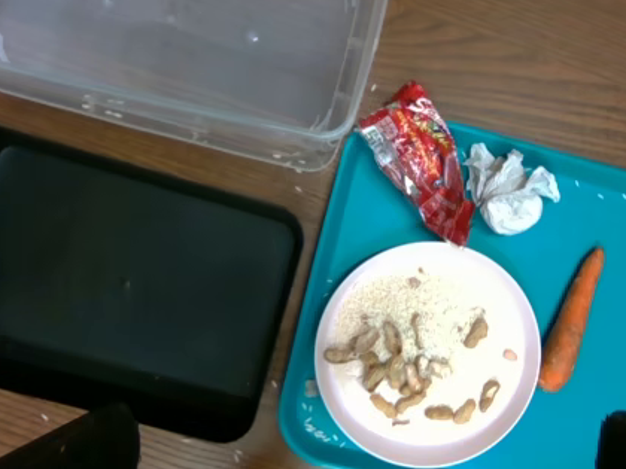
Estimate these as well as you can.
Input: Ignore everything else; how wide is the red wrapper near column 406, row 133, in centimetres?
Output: About 5.4 cm
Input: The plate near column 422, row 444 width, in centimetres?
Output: About 18.5 cm
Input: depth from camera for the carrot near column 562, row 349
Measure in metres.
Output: About 0.397 m
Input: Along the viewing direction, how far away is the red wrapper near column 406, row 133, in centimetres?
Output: About 38.4 cm
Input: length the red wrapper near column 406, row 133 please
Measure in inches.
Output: About 4.7 in
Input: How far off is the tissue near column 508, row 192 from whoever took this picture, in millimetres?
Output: About 389 mm
